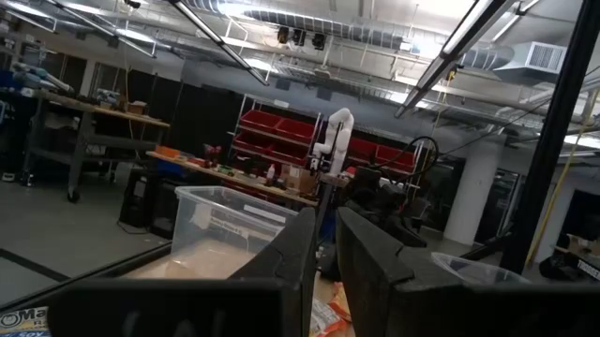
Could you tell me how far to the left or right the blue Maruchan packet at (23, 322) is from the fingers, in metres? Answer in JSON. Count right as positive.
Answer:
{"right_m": -0.315}
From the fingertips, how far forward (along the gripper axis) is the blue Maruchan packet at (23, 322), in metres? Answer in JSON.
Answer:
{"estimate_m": 0.156}
